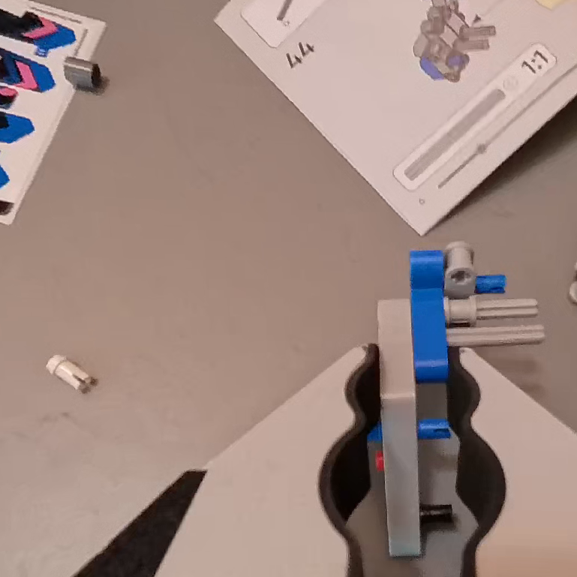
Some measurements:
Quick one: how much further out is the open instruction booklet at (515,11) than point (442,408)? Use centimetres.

4.3

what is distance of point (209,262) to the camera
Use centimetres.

19.2

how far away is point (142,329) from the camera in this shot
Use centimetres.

18.2

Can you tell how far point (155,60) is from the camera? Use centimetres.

22.9

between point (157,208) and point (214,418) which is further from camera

point (157,208)

